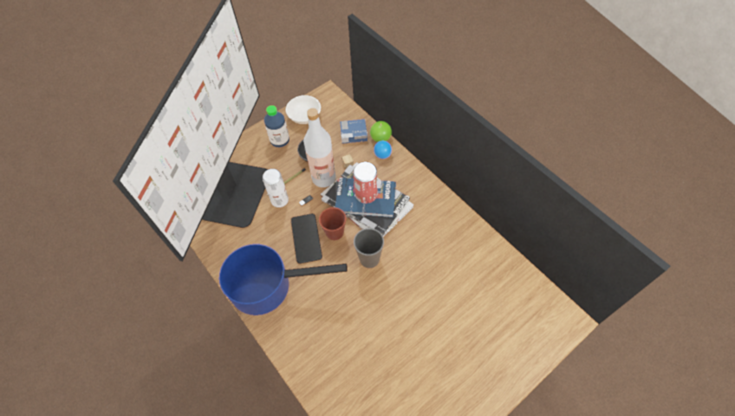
1. closest to cam between the point at (620, 336) and the book at (369, 209)? Answer in a sentence.
The nearer one is the book at (369, 209).
2. From the book at (369, 209), how far is the cup at (368, 245)? Tell me briefly.
About 0.12 m, straight-line.
3. What's nearer the camera in this picture, the bottle at (319, 152) or the point at (176, 131)? Answer in a sentence.
That's the point at (176, 131).
4. Which of the point at (435, 89) and the point at (107, 412) is at the greater distance from the camera? Answer in a sentence.
That's the point at (107, 412).
